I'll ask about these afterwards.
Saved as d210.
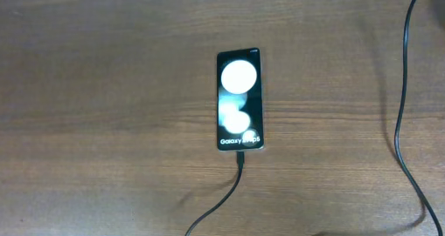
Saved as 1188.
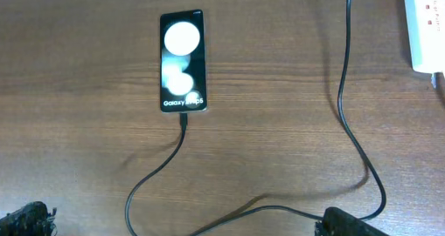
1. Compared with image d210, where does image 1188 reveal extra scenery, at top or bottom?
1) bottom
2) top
1) bottom
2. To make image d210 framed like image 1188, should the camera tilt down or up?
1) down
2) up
1) down
